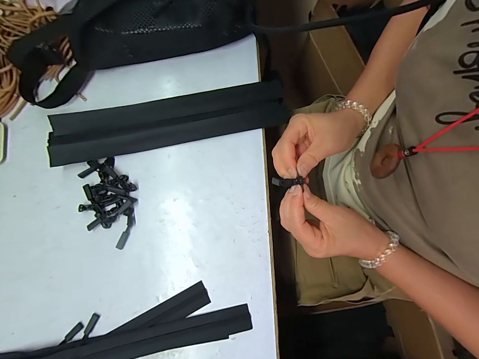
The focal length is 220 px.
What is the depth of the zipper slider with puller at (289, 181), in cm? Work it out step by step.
Edges: (271, 183), (303, 181)
True size ≈ 4.1 cm
Size in pixels = √((303 − 271)² + (183 − 181)²) = 32 px
Depth = focal length × true size ÷ size in pixels = 220 × 4.1 ÷ 32 = 28.2 cm
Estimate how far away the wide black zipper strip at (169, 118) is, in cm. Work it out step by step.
Edges: (48, 141), (285, 104)
True size ≈ 36.3 cm
Size in pixels = √((285 − 48)² + (141 − 104)²) = 240 px
Depth = focal length × true size ÷ size in pixels = 220 × 36.3 ÷ 240 = 33.3 cm
